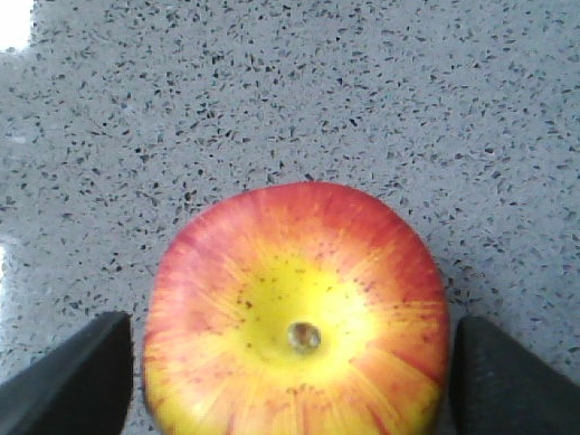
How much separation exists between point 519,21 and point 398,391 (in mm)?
165

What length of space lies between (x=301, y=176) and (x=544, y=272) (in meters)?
0.08

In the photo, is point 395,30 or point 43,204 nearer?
point 43,204

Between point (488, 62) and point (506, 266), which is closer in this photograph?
point (506, 266)

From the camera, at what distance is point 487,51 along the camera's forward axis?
203 millimetres

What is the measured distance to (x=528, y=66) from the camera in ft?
0.66

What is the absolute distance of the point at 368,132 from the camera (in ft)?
0.62

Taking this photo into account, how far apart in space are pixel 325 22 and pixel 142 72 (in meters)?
0.07

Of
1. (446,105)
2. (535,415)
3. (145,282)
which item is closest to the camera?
(535,415)

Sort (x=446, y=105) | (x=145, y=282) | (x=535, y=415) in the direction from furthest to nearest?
(x=446, y=105)
(x=145, y=282)
(x=535, y=415)

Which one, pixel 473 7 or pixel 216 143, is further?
pixel 473 7

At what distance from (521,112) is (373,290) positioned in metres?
0.12

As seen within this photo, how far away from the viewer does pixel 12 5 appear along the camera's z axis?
207 millimetres

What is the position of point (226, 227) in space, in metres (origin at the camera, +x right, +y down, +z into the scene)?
(-0.013, 0.002, 0.112)

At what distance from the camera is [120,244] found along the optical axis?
176 mm

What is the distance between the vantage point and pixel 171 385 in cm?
10.1

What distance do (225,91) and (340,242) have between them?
0.10 meters

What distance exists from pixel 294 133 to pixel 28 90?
0.09 metres

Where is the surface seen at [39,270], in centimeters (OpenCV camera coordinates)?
(-7.7, 1.6, 17.2)

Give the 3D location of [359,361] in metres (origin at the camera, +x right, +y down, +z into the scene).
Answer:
(0.013, 0.026, 0.100)

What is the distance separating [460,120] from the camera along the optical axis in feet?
0.63

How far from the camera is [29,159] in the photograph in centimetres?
18.5

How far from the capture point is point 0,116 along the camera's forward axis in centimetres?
19.1
